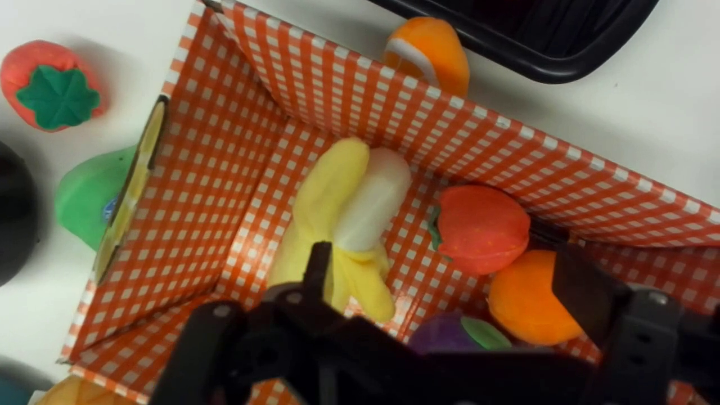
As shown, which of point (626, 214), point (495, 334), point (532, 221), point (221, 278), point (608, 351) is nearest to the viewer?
point (608, 351)

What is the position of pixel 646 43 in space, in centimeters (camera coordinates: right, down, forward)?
(18.2, -10.2, 26.3)

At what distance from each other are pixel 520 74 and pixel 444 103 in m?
0.100

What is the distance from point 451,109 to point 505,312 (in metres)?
0.120

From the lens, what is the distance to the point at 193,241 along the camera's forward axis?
0.768ft

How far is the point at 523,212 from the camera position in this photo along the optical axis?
0.223 m

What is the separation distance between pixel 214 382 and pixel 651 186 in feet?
0.591

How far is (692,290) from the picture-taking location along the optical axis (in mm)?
193

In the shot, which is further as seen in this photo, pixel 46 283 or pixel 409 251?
pixel 46 283

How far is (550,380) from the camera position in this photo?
87 millimetres

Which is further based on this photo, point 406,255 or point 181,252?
point 406,255

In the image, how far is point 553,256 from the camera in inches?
8.84

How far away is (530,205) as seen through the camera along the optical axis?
0.240 m

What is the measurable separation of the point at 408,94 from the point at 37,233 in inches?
10.57

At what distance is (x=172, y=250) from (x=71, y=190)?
0.063m

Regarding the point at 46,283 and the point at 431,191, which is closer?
the point at 431,191

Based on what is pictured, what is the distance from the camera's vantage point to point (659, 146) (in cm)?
26.7

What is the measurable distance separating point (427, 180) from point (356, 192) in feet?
0.251

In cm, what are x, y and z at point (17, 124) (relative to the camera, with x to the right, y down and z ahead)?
(-24.0, -5.5, 28.9)

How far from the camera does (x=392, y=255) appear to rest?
0.267 metres

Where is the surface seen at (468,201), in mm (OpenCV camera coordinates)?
(58, -1, 226)

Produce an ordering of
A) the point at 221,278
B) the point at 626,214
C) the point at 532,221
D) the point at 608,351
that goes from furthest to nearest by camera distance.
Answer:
the point at 221,278 > the point at 532,221 > the point at 626,214 > the point at 608,351

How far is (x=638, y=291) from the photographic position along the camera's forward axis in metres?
0.119
